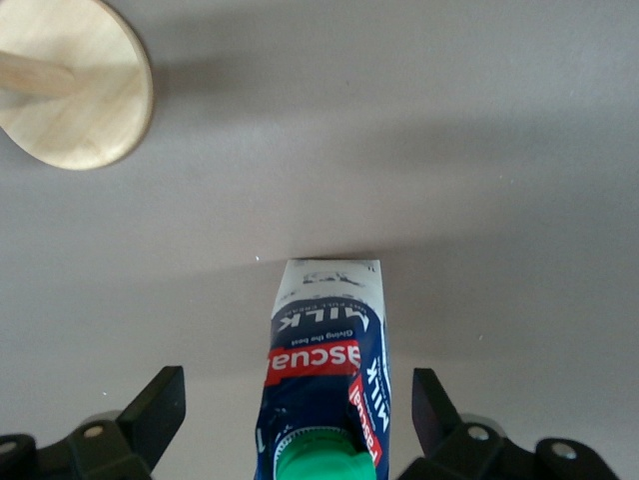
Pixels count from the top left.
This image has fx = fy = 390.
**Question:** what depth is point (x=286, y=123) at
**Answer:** Looks like 28.7cm.

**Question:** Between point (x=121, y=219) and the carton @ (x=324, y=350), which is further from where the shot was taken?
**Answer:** Point (x=121, y=219) is farther.

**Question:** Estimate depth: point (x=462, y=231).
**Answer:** 30.3cm from the camera.

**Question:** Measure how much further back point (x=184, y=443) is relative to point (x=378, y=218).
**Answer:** 7.2cm behind.

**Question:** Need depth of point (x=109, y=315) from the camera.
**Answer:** The depth is 34.0cm.

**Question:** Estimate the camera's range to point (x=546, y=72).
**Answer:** Somewhere near 26.8cm.

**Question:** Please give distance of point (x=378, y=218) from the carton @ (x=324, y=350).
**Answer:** Approximately 16.2cm.

